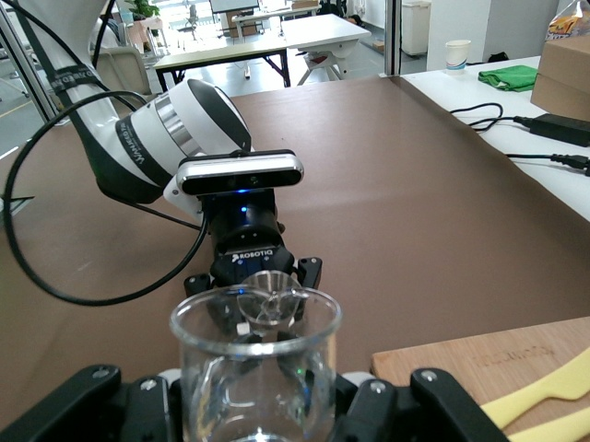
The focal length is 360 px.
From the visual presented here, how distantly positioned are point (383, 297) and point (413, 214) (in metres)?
0.173

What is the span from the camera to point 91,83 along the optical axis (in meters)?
0.343

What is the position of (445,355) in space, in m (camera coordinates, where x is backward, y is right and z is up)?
(-0.312, 0.130, -0.117)

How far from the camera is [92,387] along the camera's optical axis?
0.097 meters

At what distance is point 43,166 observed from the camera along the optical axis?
2.904ft

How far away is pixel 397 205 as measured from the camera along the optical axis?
545 mm

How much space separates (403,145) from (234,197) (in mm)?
531

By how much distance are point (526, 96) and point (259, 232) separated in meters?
0.929

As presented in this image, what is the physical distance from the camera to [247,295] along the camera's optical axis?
0.488 feet

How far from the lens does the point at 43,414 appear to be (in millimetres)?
86

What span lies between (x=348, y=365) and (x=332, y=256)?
16.0 centimetres

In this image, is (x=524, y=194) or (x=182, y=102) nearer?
(x=182, y=102)

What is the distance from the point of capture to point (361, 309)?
1.276ft

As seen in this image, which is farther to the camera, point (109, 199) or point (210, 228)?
point (109, 199)

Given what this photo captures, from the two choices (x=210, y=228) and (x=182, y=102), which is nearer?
(x=210, y=228)

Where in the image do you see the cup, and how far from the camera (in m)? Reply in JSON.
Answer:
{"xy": [254, 364], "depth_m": 0.110}

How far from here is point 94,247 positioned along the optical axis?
55.5 centimetres

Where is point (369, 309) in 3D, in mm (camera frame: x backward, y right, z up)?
(-388, 78, -95)
